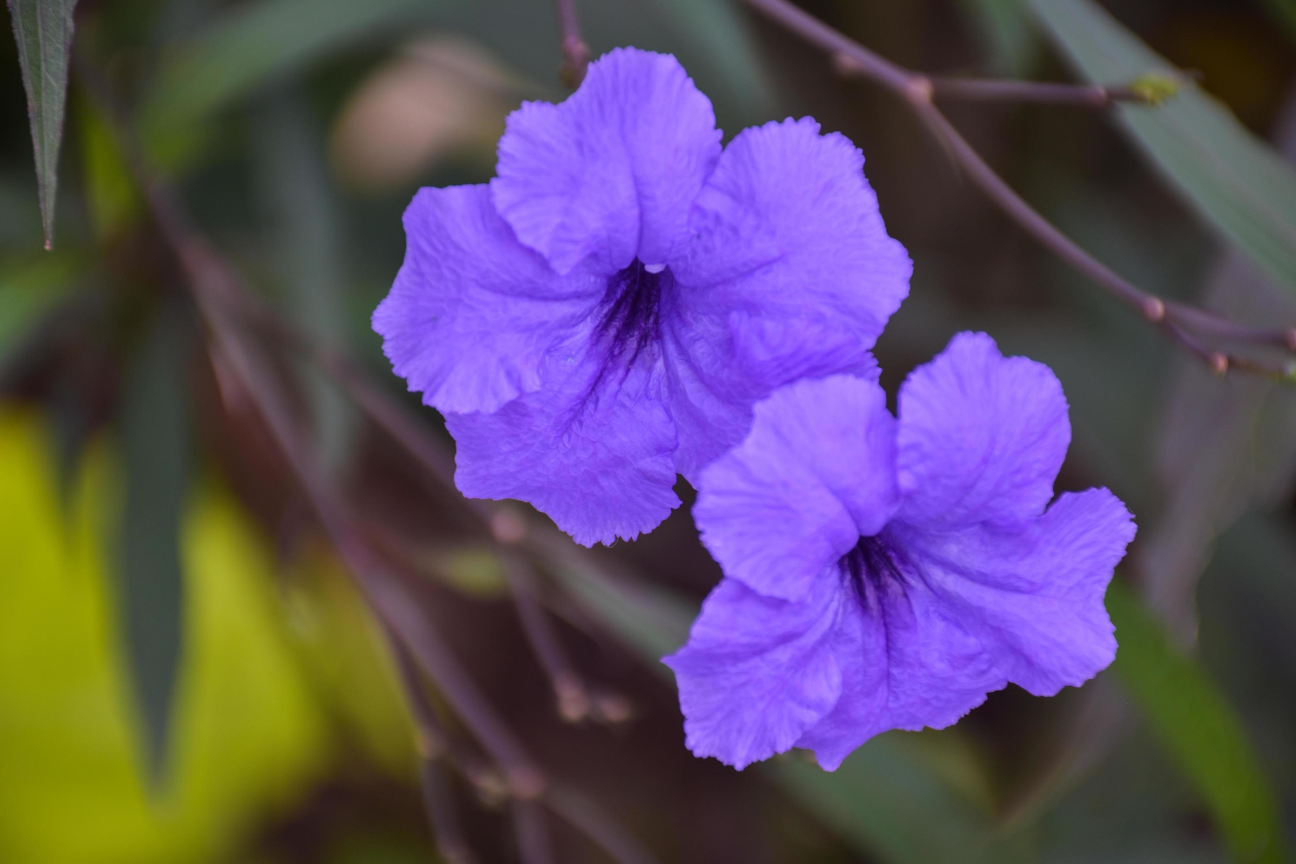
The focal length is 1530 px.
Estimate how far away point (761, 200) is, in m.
0.125
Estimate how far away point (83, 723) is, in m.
0.275
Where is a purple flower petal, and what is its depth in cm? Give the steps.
Pixel: (776, 281)
Edges: (691, 475), (836, 136)
Span in pixels = sqrt((836 - 691)^2 + (475 - 136)^2) = 369 px
Actual span ≈ 3.0 cm
Distance = focal length * actual span / span in pixels = 1530 * 3.0 / 369 = 12.4 cm
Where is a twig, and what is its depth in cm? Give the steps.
Pixel: (1042, 94)
Edges: (933, 88), (1161, 96)
Span in pixels = sqrt((1161 - 933)^2 + (96 - 88)^2) = 228 px
Actual span ≈ 2.3 cm
Distance = focal length * actual span / span in pixels = 1530 * 2.3 / 228 = 15.4 cm
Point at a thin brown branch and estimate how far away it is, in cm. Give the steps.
Pixel: (546, 640)
Edges: (508, 553), (579, 720)
Span in pixels = sqrt((579 - 508)^2 + (720 - 553)^2) = 181 px
Actual span ≈ 2.2 cm
Distance = focal length * actual span / span in pixels = 1530 * 2.2 / 181 = 18.6 cm
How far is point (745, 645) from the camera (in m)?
0.123
